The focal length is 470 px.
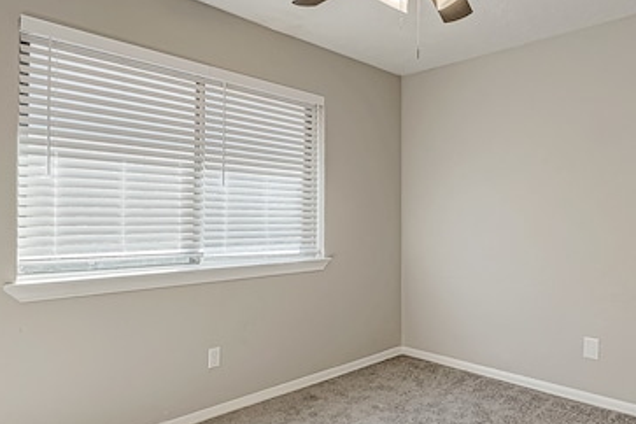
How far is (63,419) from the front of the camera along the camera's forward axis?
236cm

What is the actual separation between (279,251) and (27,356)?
1540 mm

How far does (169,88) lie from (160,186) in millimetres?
556

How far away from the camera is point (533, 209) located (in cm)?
323

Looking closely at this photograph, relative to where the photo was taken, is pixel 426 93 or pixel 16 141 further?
pixel 426 93

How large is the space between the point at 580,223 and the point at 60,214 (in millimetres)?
3041

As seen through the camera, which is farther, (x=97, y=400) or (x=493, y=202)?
(x=493, y=202)

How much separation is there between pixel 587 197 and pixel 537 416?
4.69ft

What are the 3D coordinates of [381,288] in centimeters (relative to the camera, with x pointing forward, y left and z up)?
(394, -55, -65)

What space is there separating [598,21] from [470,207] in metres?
1.50

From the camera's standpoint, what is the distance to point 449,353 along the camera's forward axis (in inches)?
147

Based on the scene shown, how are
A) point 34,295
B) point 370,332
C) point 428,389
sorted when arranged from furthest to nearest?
1. point 370,332
2. point 428,389
3. point 34,295

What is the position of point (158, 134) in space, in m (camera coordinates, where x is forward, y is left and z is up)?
(2.70, 0.87, 0.43)

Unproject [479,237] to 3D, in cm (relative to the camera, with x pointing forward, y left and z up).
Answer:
(354, -126, -20)

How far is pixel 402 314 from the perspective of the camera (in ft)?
13.5

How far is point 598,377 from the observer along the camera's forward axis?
2891 mm

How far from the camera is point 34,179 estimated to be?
91.1 inches

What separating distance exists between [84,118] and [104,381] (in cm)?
133

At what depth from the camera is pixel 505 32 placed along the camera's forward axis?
10.1 feet

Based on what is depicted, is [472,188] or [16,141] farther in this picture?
[472,188]

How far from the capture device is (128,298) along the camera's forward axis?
101 inches

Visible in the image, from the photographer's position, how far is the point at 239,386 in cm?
302

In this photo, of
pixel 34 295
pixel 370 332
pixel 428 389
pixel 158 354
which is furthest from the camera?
pixel 370 332
